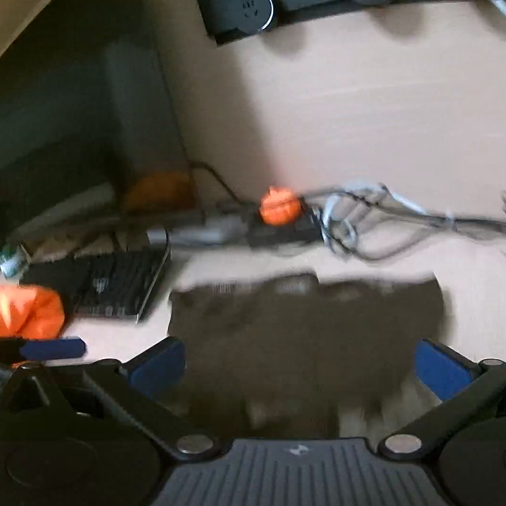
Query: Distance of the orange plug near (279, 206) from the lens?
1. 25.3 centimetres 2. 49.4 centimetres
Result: 2
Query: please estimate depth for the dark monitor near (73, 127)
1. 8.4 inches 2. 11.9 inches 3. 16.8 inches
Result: 3
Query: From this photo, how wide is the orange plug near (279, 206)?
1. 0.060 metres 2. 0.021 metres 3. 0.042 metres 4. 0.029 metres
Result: 1
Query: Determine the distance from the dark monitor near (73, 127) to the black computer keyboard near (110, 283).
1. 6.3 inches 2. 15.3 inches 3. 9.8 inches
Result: 3
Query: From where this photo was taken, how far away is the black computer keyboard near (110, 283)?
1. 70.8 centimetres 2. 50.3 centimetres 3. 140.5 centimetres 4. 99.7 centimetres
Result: 2
